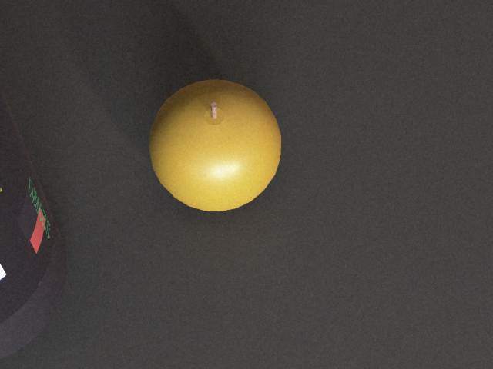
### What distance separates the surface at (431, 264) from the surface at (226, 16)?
~165 mm.

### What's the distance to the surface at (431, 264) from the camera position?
~478 mm.

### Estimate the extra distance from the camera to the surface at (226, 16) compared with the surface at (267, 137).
~80 mm.

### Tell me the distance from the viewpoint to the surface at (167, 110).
~456 mm.

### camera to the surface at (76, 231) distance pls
~482 mm.

